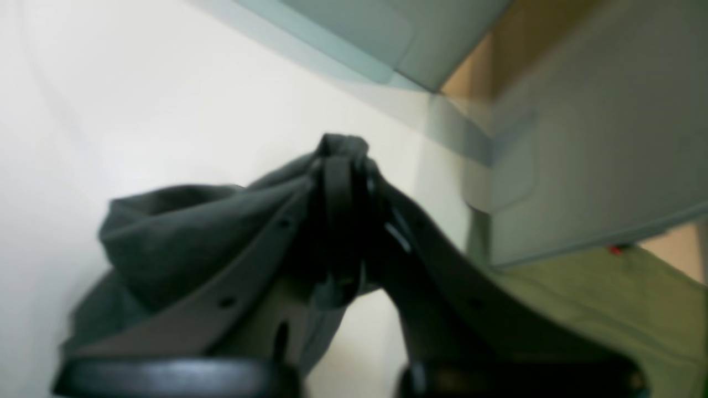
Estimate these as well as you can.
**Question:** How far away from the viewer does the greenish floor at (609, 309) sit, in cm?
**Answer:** 57.7 cm or so.

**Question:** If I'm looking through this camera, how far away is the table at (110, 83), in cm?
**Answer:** Roughly 40.1 cm from the viewpoint.

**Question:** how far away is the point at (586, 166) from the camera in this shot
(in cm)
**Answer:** Roughly 41.7 cm from the viewpoint.

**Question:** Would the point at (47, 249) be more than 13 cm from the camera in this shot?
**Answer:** Yes

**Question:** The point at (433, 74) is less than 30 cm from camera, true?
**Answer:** No

